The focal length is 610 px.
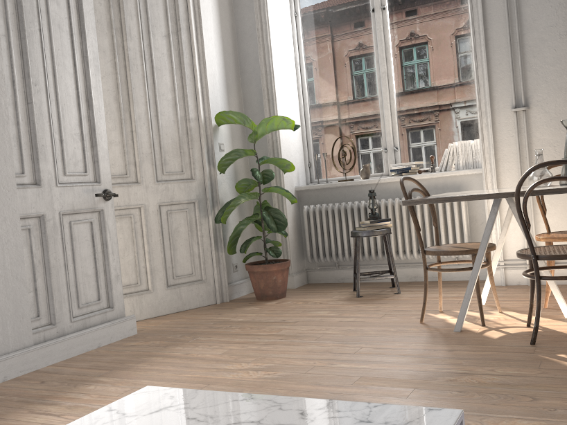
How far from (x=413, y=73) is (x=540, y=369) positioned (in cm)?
348

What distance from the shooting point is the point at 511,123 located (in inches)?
185

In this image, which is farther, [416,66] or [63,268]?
[416,66]

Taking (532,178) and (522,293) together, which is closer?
(532,178)

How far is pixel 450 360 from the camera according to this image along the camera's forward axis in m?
2.95

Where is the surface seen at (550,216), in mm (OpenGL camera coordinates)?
(2026, -34, -4622)

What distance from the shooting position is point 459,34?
5336mm

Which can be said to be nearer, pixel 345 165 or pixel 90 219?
pixel 90 219

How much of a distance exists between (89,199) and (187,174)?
1180 millimetres

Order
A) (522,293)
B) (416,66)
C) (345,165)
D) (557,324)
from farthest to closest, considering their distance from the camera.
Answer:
(345,165)
(416,66)
(522,293)
(557,324)

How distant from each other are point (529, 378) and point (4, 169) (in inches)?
116

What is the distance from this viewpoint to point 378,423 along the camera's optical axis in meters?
1.25

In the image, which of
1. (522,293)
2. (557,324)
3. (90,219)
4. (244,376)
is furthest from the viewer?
(522,293)

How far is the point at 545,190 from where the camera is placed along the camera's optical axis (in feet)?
10.1

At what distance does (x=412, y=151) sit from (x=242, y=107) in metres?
1.64

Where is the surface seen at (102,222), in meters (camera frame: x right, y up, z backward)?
(-1.22, -0.07, -4.20)

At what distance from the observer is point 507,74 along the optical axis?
15.4 feet

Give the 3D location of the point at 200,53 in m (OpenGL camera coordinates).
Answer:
(-0.70, 1.35, -5.25)

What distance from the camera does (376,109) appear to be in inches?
226

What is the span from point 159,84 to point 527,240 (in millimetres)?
3192

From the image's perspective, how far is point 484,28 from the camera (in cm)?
475

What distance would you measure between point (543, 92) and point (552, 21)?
0.52m

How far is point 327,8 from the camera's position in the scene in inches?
232
